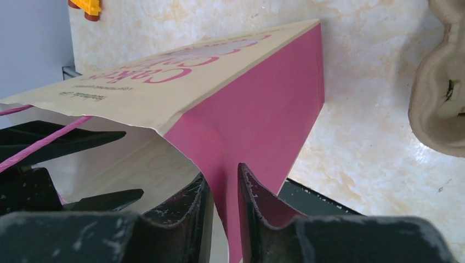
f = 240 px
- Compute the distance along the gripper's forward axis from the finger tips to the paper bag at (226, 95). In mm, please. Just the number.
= 21
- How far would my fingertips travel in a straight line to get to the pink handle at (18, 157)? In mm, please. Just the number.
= 129
